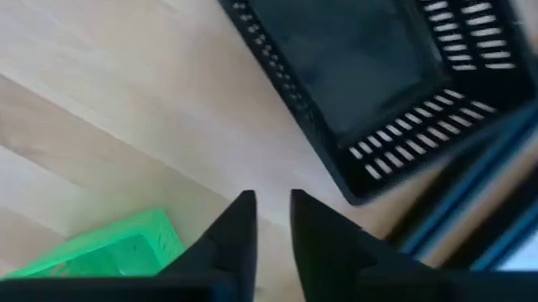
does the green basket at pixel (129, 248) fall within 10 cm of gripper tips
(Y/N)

N.

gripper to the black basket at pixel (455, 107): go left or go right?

right

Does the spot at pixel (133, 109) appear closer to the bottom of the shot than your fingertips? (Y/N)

N.

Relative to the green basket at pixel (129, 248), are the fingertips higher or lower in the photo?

The fingertips are higher in the photo.

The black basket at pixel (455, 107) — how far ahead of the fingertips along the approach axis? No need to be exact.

That'd be 8 cm.

